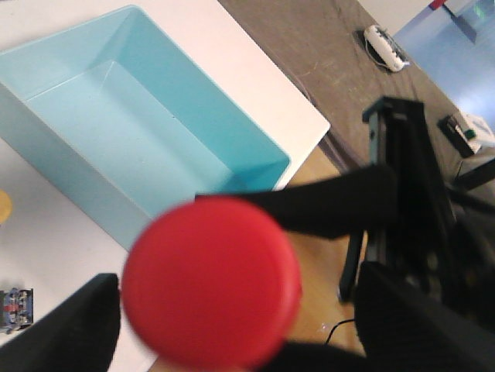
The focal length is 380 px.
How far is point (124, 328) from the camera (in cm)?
43.1
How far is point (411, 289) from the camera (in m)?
0.088
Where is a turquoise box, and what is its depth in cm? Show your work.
Pixel: (110, 111)
Edges: (63, 193), (193, 62)
Apparent size = sqrt((193 - 63)**2 + (193 - 62)**2) = 185 px
True size ~ 25.2 cm
Depth = focal length * true size / apparent size = 380 * 25.2 / 185 = 51.8 cm
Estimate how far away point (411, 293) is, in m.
0.086
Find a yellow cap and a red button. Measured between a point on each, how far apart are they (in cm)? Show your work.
Yellow cap: pixel (5, 203), depth ~ 34.7 cm
Red button: pixel (212, 279), depth ~ 8.3 cm
Difference across the image ~ 21.2 cm
Depth difference = 34.7 - 8.3 = 26.4 cm
Distance = sqrt(difference across the image**2 + depth difference**2) = sqrt(21.2**2 + 26.4**2) = 33.9 cm
